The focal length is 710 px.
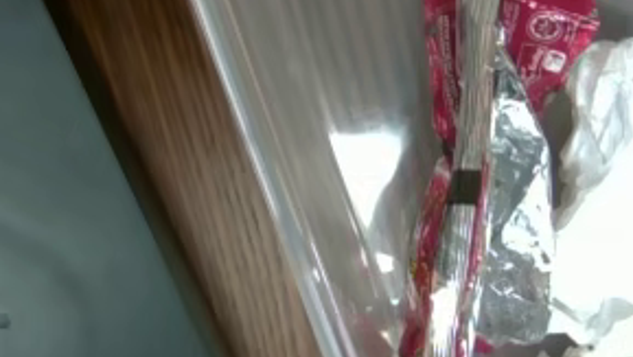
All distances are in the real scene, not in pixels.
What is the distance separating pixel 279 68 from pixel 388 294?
95 millimetres

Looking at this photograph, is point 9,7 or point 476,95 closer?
point 476,95

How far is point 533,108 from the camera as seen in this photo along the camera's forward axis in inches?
8.16

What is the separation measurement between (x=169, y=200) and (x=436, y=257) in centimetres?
10.9

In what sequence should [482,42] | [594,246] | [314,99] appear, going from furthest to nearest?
[314,99], [594,246], [482,42]

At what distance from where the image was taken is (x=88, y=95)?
9.91 inches

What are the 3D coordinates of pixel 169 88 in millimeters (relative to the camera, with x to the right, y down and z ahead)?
(-54, -33, 257)

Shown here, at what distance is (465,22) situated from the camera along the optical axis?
210 mm

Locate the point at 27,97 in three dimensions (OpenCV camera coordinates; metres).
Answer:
(-0.109, -0.031, 0.257)

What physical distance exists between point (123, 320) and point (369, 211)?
0.352 ft

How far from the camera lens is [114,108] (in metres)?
0.26

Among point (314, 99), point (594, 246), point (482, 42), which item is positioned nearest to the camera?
point (482, 42)

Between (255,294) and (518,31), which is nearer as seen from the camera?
(518,31)

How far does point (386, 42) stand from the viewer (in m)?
0.25

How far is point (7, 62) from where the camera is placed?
0.831 ft

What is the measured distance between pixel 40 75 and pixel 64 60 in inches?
0.44

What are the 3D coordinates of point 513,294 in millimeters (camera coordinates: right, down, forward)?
(59, 35, 225)

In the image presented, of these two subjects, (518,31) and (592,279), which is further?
(592,279)

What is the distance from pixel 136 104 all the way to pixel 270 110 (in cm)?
4.9

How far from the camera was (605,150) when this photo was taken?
21.8 centimetres

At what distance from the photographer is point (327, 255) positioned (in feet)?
0.89

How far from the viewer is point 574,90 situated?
0.21 metres

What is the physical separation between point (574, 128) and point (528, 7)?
37mm
